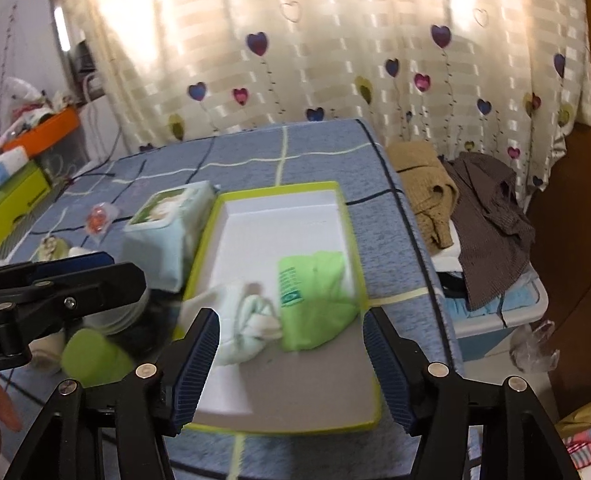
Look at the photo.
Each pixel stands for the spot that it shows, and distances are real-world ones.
Between the spot at 423,394 and the spot at 429,95, the distance is 30 inches.
Of the spot at 423,394 and the spot at 245,141, the shallower in depth is the spot at 423,394.
A string stretched from the spot at 529,167 to the spot at 460,341 would measure 22 inches.
The camera is separated from the spot at 429,95 by 25 inches.
